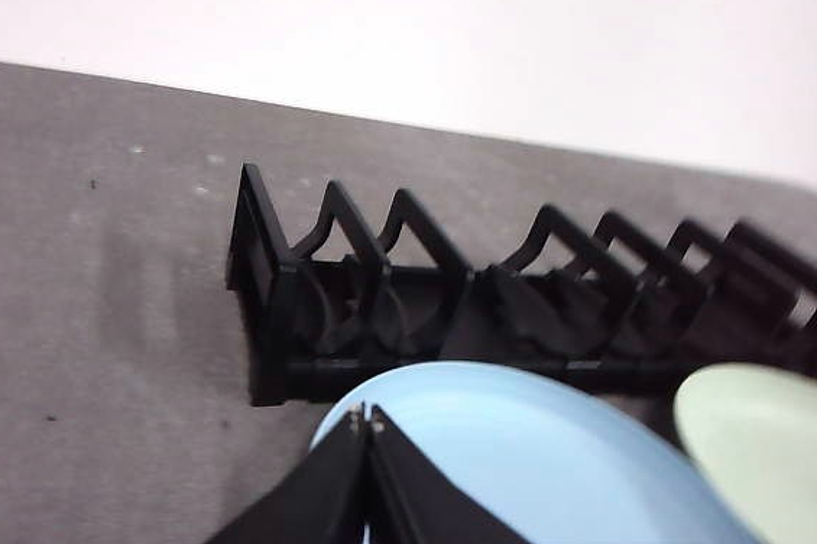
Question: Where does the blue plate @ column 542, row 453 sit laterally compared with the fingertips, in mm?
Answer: 92 millimeters right

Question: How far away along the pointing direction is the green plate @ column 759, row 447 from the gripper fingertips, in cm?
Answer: around 22.2 centimeters

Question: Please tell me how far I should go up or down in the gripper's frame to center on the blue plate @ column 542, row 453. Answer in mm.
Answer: 124 millimeters down

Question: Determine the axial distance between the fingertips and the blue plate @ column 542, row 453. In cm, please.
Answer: around 17.5 centimeters

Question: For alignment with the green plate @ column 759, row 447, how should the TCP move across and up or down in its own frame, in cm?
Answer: 23.5 centimeters right, 15.1 centimeters down

